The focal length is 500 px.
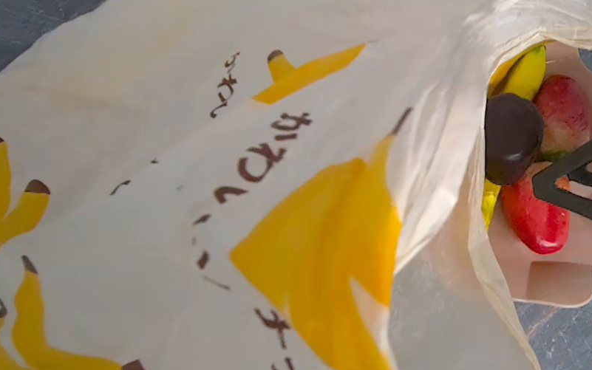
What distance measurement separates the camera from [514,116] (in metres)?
0.331

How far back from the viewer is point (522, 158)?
1.066 ft

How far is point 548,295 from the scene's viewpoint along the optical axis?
1.066 ft

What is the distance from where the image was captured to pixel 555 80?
38.9 cm
